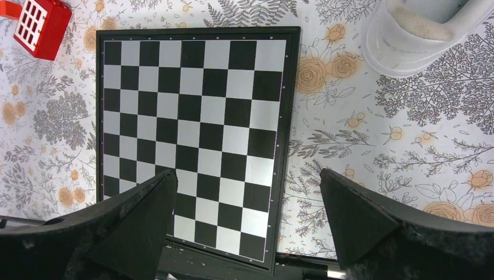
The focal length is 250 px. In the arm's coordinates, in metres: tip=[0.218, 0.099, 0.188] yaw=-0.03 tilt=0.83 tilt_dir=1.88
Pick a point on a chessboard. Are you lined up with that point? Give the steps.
Chessboard: pixel (194, 94)
Going straight down, the gripper lands at: (299, 142)
Offset right in the picture: about -0.138 m
Offset up in the picture: about 0.063 m
Picture right, in the arm's axes = (cos(yaw), sin(yaw)) = (cos(-0.03), sin(-0.03)) = (1.000, -0.030)
Picture up, in the arm's axes = (-sin(yaw), cos(yaw)) = (0.030, 1.000)
Move = offset right * picture right + offset up * picture up = -0.138 * (1.000, -0.030) + 0.063 * (0.030, 1.000) = (-0.136, 0.067) m
New position = tip + move = (0.218, 0.099) + (-0.136, 0.067) = (0.082, 0.166) m
Length of the move = sqrt((-0.136)^2 + 0.067^2) = 0.152 m
Lined up (within 0.02 m)? 0.152 >= 0.02, so no
